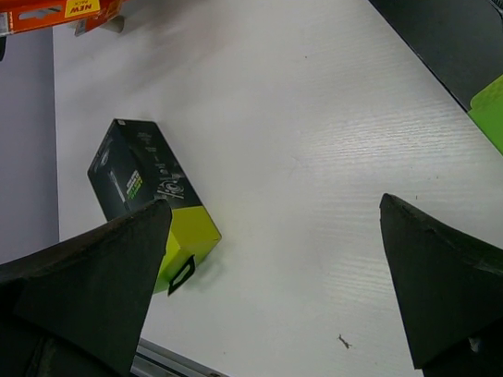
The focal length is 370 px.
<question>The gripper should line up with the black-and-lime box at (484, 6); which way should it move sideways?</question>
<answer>right</answer>
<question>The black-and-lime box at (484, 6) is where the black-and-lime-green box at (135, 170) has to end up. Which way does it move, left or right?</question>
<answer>right</answer>
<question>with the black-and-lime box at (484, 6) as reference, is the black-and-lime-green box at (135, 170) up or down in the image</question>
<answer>down</answer>
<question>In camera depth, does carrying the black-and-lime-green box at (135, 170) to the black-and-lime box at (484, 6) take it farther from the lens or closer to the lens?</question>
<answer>closer</answer>
